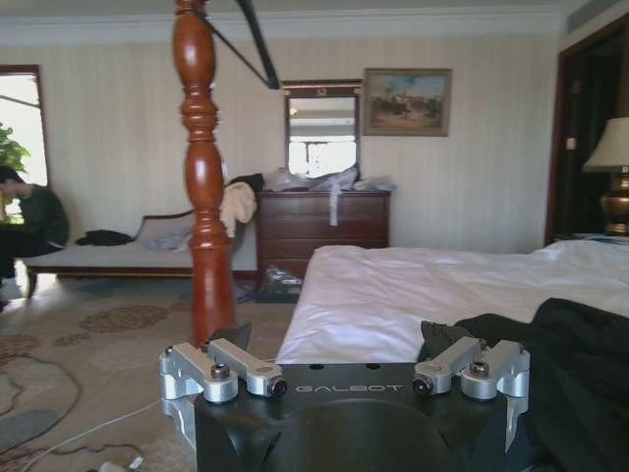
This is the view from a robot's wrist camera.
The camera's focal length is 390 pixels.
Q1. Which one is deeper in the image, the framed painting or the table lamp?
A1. The framed painting

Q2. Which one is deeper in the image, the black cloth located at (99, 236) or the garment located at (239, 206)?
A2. The black cloth

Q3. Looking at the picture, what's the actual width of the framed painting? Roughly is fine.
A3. About 0.8m

